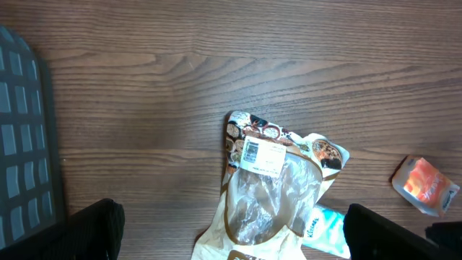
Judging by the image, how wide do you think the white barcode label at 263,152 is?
The white barcode label at 263,152: about 1.9 inches.

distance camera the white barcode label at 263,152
Its depth is about 10.6 inches.

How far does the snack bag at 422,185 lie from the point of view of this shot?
Close to 12.2 inches.

